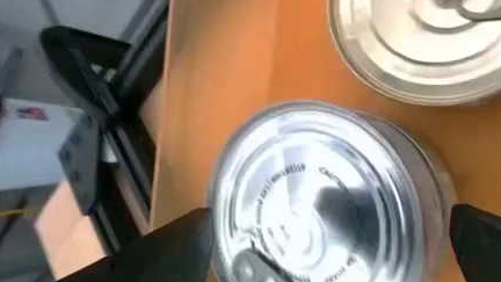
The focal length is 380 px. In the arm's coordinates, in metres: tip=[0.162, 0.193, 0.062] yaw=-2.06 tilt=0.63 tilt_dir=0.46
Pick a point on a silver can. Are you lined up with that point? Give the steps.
Silver can: at (320, 224)
Going straight down, the gripper lands at: (338, 215)
Offset right in the image ≈ -0.005 m
Offset up in the image ≈ -0.003 m
Image right, in the arm's axes = (cos(yaw), sin(yaw)) = (cos(-2.06), sin(-2.06)) = (-0.470, -0.883)
Image up, in the arm's axes = (-sin(yaw), cos(yaw)) = (0.883, -0.470)
Move = offset right · image right + offset up · image up = -0.005 · (-0.470, -0.883) + (-0.003) · (0.883, -0.470) = (0.000, 0.006) m
Target = tip + move = (0.162, 0.193) + (0.000, 0.006) = (0.162, 0.199) m
Distance to move = √(0.000² + 0.006²) = 0.006 m
Lined up (within 0.02 m)? 0.006 < 0.02, so yes
